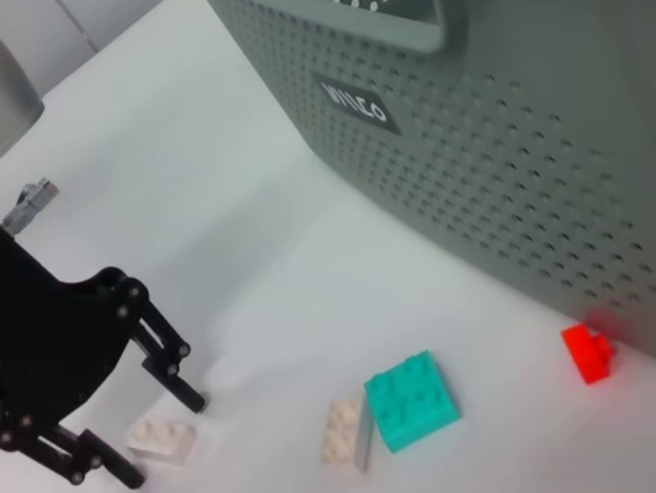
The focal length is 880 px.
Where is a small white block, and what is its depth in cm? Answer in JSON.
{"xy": [162, 441], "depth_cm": 42.6}
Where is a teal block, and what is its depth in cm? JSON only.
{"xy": [411, 404], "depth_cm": 35.9}
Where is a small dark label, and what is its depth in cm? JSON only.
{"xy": [359, 102], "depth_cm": 35.5}
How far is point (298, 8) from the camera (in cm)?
31.9
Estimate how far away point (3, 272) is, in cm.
33.7
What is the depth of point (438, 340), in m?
0.388
